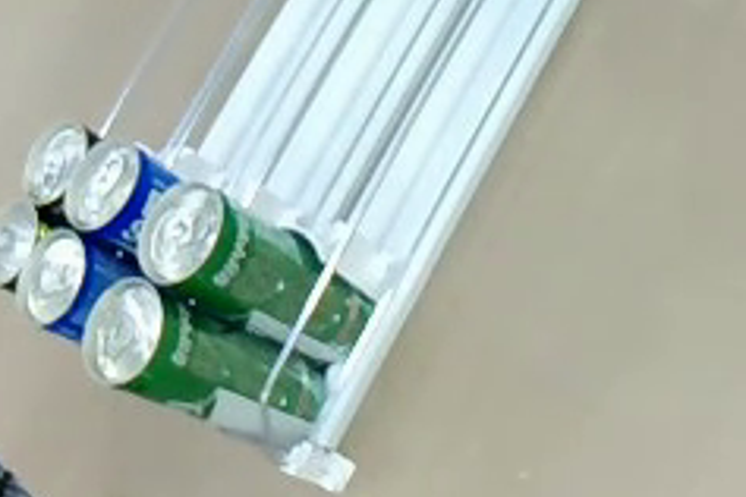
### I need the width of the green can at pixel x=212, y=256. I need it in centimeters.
~5.0 centimeters

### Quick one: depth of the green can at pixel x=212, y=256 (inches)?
~19.9 inches

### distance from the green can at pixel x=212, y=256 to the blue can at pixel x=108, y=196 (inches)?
~3.3 inches

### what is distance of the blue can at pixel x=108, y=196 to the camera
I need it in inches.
~21.6 inches

